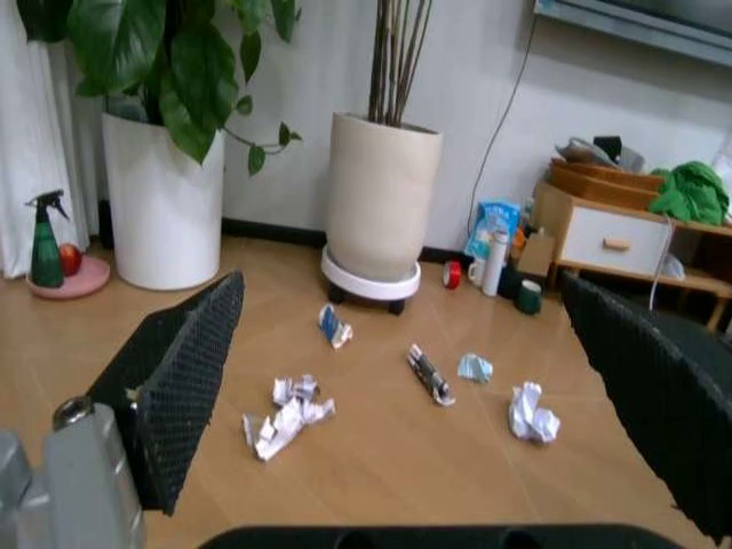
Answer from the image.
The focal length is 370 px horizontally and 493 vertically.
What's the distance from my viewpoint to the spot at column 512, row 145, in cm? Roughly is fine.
roughly 178 centimeters
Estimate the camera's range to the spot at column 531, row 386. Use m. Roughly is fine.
roughly 1.00 meters
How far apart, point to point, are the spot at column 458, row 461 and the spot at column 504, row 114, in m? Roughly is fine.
roughly 1.32 meters
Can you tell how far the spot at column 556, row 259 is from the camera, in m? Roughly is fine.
roughly 1.64 meters
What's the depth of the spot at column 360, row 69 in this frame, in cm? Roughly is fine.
roughly 162 centimeters
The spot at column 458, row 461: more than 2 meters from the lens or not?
no
